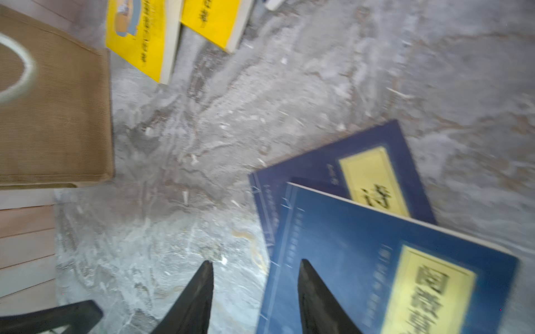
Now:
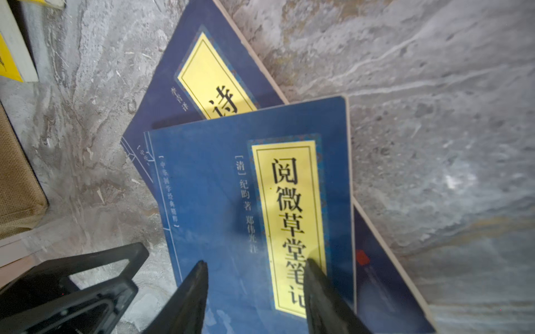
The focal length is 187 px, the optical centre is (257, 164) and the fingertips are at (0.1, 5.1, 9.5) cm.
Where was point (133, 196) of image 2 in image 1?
[226, 214]
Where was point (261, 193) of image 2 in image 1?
[397, 283]
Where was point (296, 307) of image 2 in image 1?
out of view
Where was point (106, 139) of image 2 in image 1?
[220, 159]
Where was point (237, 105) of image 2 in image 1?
[390, 204]
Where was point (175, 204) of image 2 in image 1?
[296, 249]
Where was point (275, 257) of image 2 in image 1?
out of view
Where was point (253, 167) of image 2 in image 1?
[397, 260]
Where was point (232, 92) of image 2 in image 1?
[391, 195]
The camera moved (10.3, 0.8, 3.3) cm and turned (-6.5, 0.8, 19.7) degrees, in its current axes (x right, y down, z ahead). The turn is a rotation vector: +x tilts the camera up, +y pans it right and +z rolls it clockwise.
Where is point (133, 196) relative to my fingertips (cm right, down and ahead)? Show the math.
In image 1: (226, 214)
Lens distortion: small
Without the rotation = (226, 214) rotated by (6.5, -0.8, -19.7) degrees = (239, 200)
Shift in x = 239 - 133 = 106 px
Pixels from centre = 239 - 257 = -18 px
Depth = (focal length · move right - pixels from centre · move ahead) / shift = (187 · 10.3 - (-18) · 3.3) / 106 = (1926.1 - (-59.4)) / 106 = 1985.5 / 106 = 18.7 cm
Right of the camera ≈ -12.3 cm
Down from the camera ≈ 3.0 cm
Offset = (right, down, depth) - fingertips = (-12.3, 3.0, 18.7) - (0.1, 5.1, 9.5) = (-12.4, -2.1, 9.2) cm
Would the fingertips close on that exact spot? no
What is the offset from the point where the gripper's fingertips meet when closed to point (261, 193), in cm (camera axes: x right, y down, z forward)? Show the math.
In image 1: (397, 283)
Lens distortion: small
Without the rotation = (397, 283) rotated by (6.5, -0.8, -19.7) degrees = (413, 205)
Shift in x = 413 - 261 = 152 px
Pixels from centre = 413 - 257 = 156 px
Depth = (focal length · move right - pixels from centre · move ahead) / shift = (187 · 10.3 - 156 · 3.3) / 152 = (1926.1 - 514.8) / 152 = 1411.3 / 152 = 9.3 cm
Right of the camera = (x - centre x) · depth / focal length = (261 - 257) · 9.3 / 187 = 0.2 cm
Down from the camera = (y - centre y) · depth / focal length = (193 - 164) · 9.3 / 187 = 1.4 cm
Offset = (right, down, depth) - fingertips = (0.2, 1.4, 9.3) - (0.1, 5.1, 9.5) = (0.1, -3.7, -0.2) cm
Would the fingertips close on that exact spot? no
